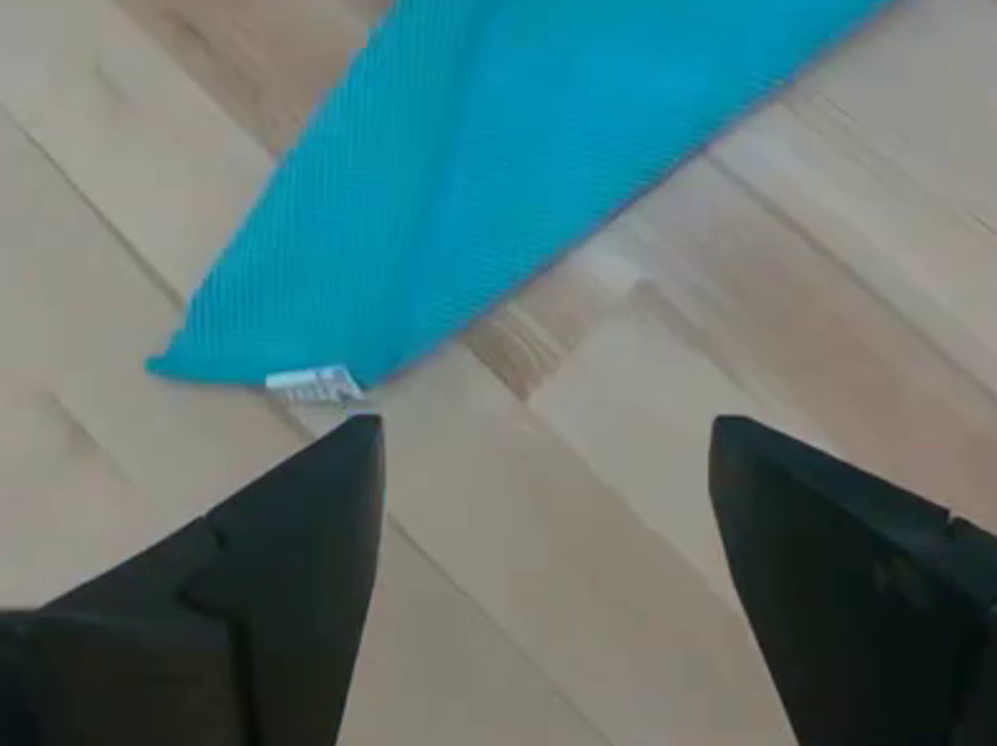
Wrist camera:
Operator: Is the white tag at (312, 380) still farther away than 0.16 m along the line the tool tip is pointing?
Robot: No.
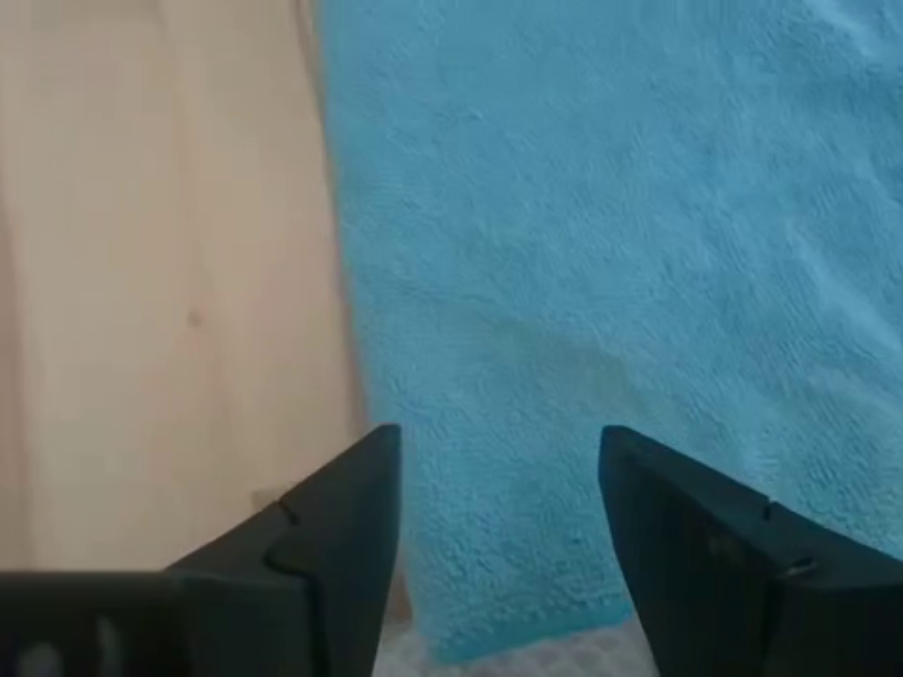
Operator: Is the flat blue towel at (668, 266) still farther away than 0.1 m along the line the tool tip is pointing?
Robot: No.
